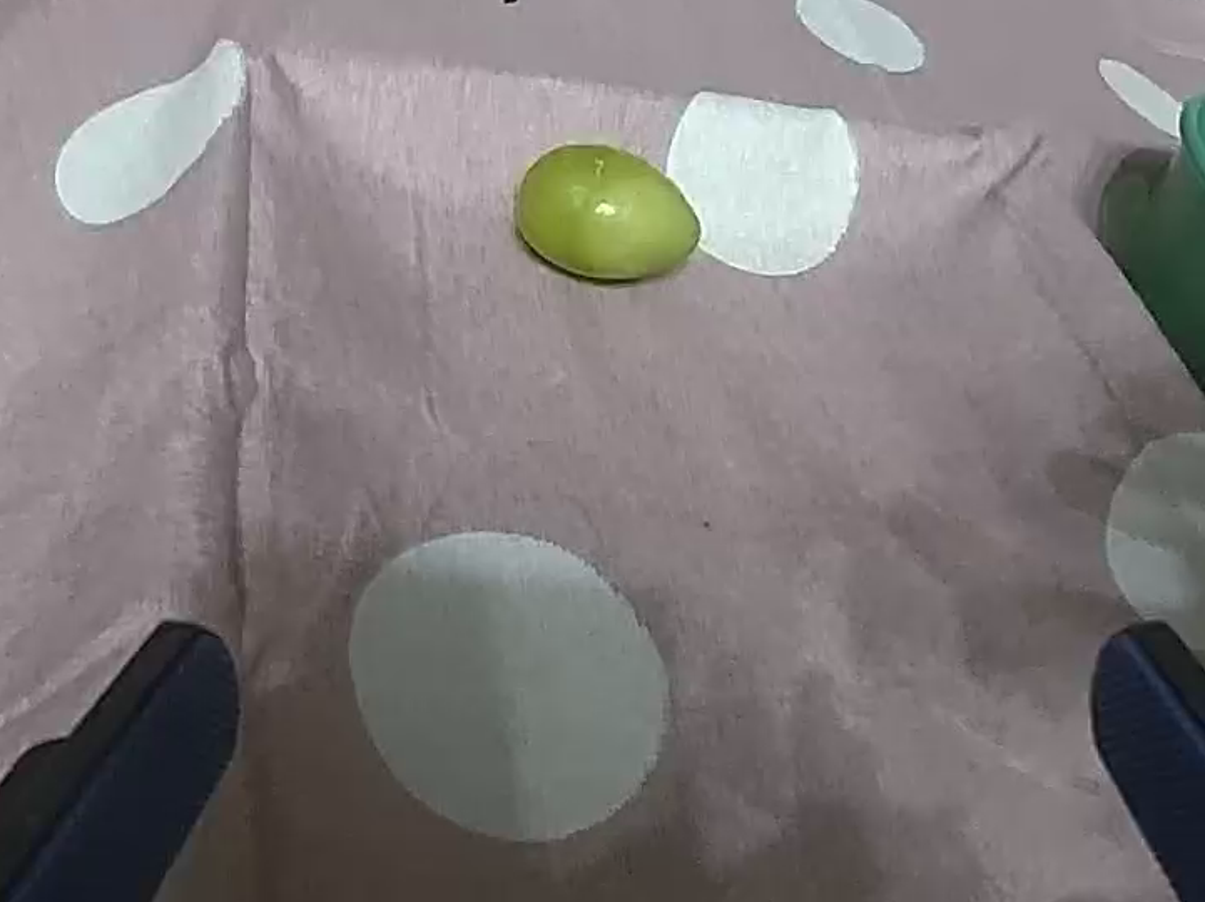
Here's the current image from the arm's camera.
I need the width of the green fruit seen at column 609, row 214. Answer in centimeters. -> I'd estimate 5 centimeters.
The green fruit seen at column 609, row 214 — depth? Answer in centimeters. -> The green fruit seen at column 609, row 214 sits about 27 centimeters away.
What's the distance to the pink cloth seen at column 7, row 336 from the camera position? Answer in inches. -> Approximately 8 inches.
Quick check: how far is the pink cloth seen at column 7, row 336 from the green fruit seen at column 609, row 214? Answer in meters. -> About 0.16 meters.
